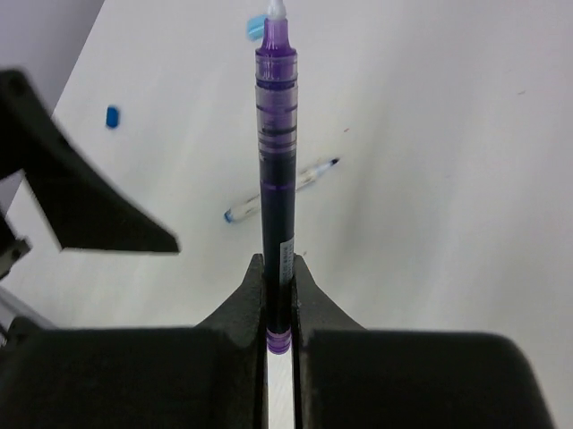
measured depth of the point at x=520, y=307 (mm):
270
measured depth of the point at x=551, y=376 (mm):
253
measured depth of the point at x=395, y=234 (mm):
322
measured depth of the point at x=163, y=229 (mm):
186
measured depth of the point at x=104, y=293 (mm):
452
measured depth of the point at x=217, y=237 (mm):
402
